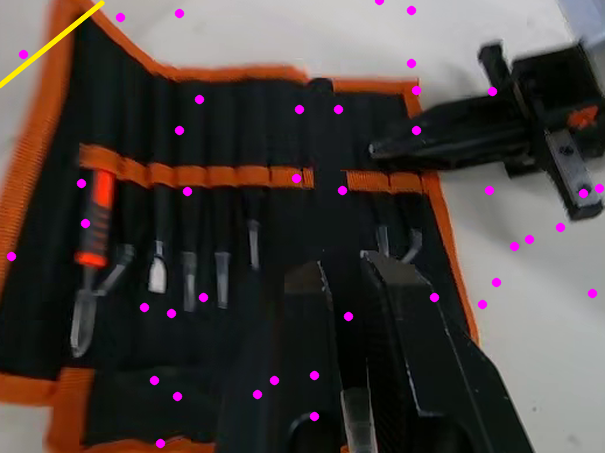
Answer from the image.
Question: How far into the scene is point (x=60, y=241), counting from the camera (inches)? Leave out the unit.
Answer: 7.4

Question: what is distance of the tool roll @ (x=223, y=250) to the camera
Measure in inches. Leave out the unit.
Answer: 8.2

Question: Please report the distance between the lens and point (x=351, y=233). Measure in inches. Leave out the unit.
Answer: 8.9

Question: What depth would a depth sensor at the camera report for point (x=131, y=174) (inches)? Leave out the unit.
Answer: 8.4

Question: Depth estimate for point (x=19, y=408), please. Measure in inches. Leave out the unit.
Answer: 6.6

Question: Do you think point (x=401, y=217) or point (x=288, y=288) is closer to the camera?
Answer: point (x=288, y=288)

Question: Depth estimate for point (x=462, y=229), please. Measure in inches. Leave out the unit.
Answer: 9.5

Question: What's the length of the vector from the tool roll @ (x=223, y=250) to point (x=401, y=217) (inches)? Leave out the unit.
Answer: 3.7

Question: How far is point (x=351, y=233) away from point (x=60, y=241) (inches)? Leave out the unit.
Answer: 5.1

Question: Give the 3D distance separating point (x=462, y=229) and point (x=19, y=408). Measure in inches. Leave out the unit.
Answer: 8.4

